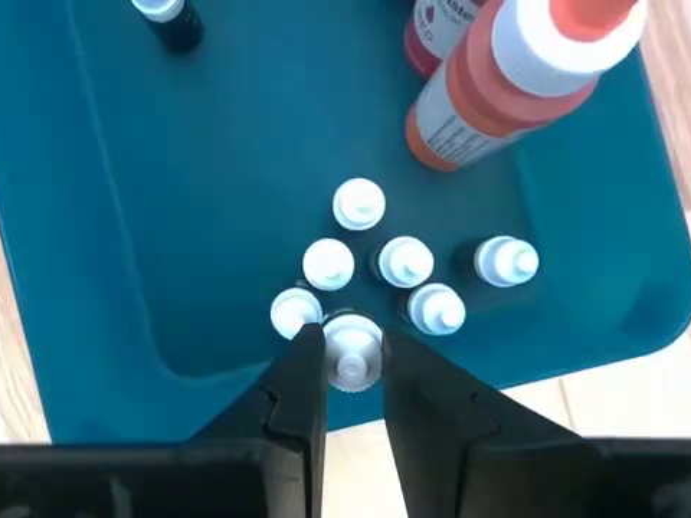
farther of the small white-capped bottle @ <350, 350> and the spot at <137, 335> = the spot at <137, 335>
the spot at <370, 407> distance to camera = 14.0cm
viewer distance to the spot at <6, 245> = 12.4cm
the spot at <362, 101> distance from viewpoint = 19.7cm
